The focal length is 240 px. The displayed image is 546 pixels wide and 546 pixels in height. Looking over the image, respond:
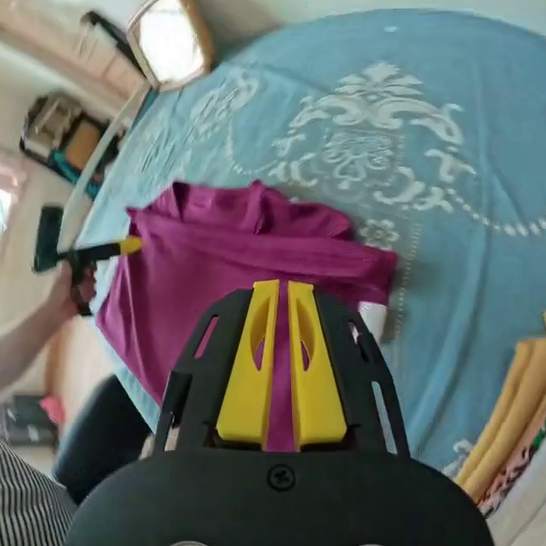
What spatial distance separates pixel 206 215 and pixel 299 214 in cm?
23.7

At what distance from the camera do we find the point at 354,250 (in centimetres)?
28.9

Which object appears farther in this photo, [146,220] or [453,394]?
[146,220]

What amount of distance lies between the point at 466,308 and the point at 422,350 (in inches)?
2.92

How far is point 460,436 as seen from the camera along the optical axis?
18.4cm

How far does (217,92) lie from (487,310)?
974 millimetres

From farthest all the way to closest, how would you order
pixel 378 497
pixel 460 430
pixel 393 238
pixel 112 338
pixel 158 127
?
pixel 158 127 > pixel 112 338 > pixel 393 238 > pixel 460 430 > pixel 378 497

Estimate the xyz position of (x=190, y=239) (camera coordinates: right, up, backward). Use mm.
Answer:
(-184, 76, -525)

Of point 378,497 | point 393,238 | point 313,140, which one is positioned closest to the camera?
point 378,497

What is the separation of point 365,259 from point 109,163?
10.602 ft

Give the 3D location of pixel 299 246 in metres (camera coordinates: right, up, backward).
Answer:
(0.038, 0.039, -0.350)

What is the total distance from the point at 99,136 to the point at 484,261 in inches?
144.26

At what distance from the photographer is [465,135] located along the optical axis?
274 millimetres

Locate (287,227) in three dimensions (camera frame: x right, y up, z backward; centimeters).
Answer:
(2.2, 7.2, -38.2)

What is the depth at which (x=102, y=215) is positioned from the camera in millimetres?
995

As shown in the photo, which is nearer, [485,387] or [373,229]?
[485,387]

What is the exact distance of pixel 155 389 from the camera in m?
0.447

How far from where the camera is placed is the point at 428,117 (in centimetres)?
31.4

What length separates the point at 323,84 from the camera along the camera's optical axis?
458 millimetres

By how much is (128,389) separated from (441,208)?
2.392 feet

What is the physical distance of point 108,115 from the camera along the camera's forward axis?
210.4cm

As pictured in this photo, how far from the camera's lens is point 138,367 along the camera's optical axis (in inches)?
19.64
